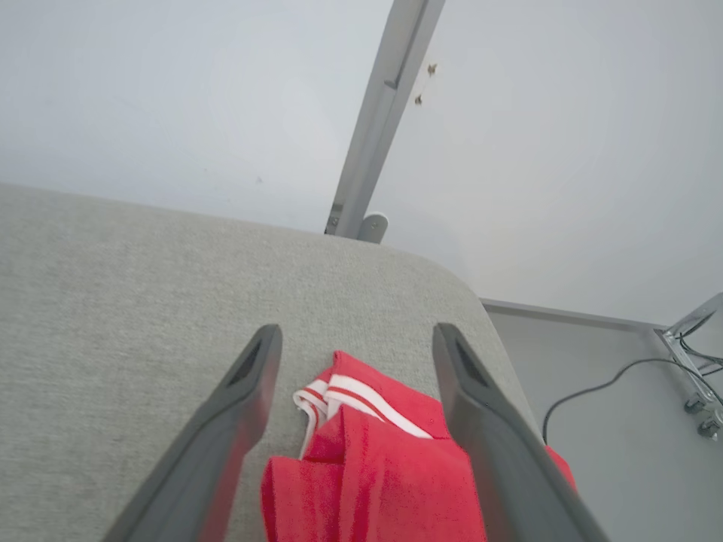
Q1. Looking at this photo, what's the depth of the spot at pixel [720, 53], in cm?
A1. 54.7 cm

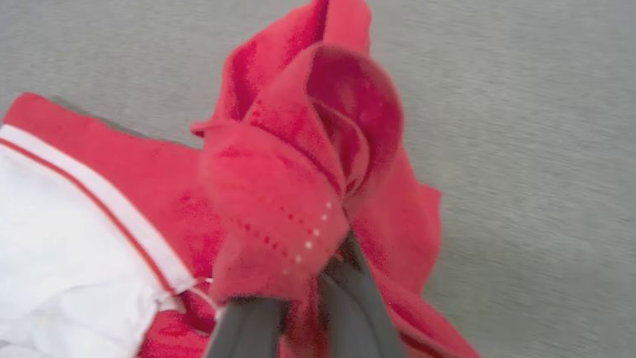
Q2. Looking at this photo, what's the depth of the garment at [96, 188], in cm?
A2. 22.5 cm

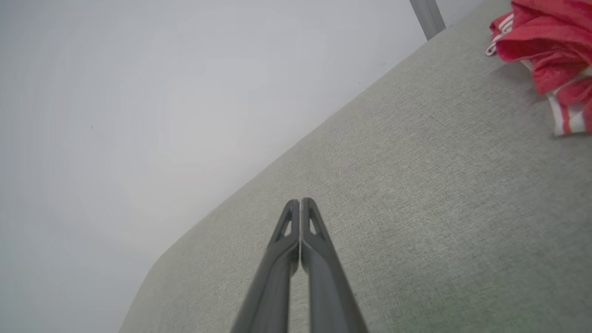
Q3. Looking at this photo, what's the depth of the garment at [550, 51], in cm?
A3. 14.9 cm

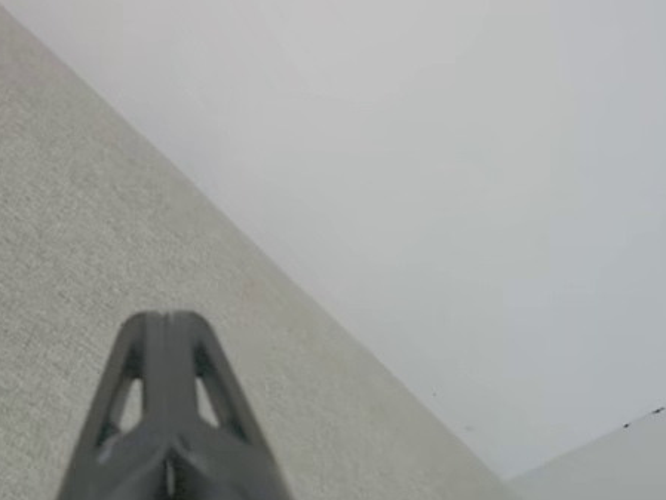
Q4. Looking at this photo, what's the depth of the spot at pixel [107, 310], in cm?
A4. 29.0 cm

